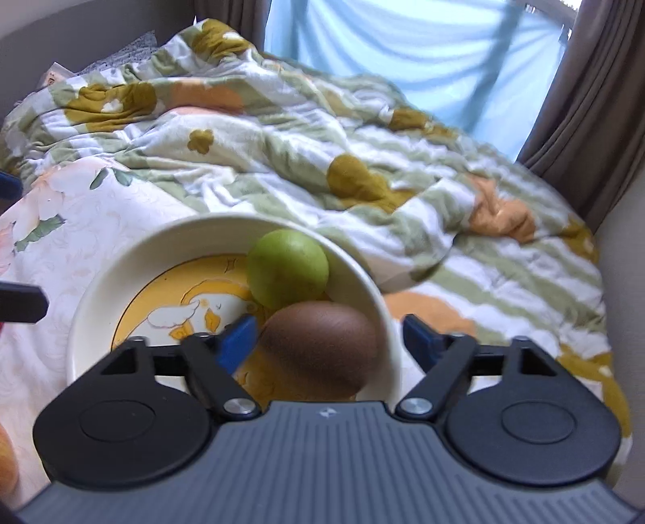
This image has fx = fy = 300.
With the spot at (321, 169) set to zero depth, the spot at (472, 117) sits at 50.9 centimetres.
Looking at the spot at (549, 290) and the spot at (242, 13), the one further back is the spot at (242, 13).
Seen from the camera, the spot at (162, 26) lies at a depth of 95.2 centimetres.
The depth of the spot at (325, 232) is 42.2 centimetres.
The distance from the camera to the spot at (447, 160) is 72.1 centimetres.
The direct distance between the spot at (162, 26) and the spot at (325, 232) works out to 136.8 centimetres.
The segment joining the spot at (472, 117) and the spot at (549, 290) has a length of 87.0 centimetres.
